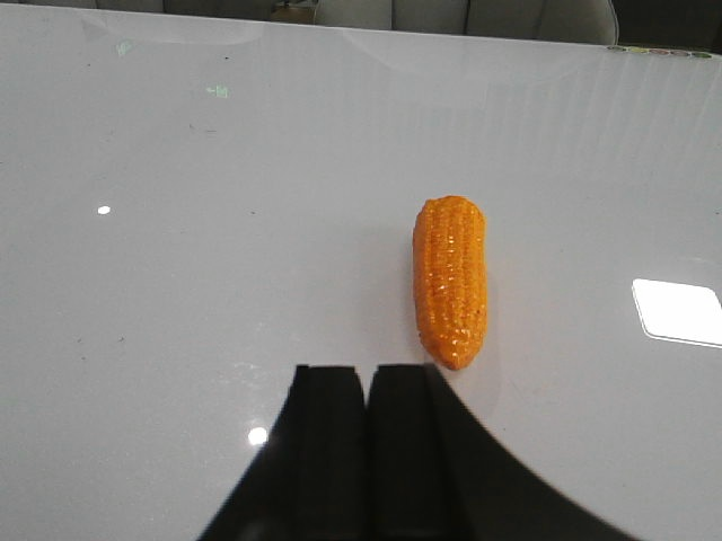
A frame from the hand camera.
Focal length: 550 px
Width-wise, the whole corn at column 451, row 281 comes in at 0.041 meters.
